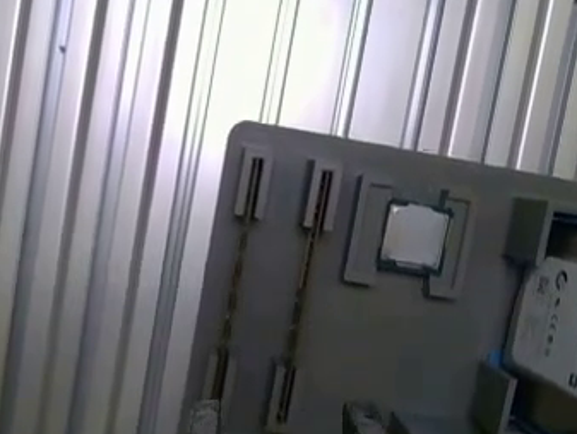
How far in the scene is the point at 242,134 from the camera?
1.188ft

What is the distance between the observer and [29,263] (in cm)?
36.2

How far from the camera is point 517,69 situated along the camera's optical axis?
1.259ft

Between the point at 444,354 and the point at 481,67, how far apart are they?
159mm

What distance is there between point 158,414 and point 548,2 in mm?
313

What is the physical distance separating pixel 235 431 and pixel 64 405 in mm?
97

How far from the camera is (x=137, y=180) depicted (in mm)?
364

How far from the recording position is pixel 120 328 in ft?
1.21

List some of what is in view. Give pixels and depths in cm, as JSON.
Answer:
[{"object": "small square silver chip", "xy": [418, 235], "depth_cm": 36.4}]

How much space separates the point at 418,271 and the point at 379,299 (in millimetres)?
26

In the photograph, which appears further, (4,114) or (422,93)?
(422,93)

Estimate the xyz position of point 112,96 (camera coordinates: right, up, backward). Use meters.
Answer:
(-0.095, 0.064, -0.360)

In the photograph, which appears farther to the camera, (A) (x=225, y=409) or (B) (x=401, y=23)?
(B) (x=401, y=23)

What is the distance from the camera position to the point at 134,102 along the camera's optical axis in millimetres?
362

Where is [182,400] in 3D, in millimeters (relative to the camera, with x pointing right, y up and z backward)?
(-60, -103, -374)

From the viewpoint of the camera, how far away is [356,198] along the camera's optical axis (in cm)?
36.7

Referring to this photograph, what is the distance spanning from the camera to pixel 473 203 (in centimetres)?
36.8
